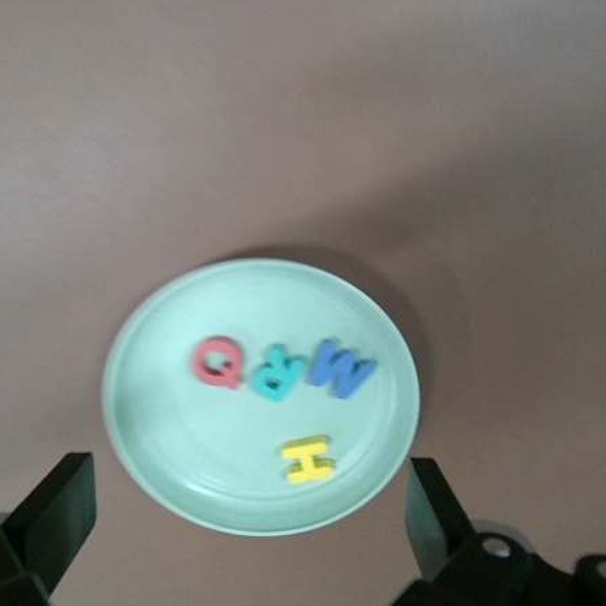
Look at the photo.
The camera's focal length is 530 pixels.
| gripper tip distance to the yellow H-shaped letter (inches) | 8.3 |
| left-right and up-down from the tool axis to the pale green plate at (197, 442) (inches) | 2.1 to the left / 2.7 down |
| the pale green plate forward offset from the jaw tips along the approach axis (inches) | 8.0 |
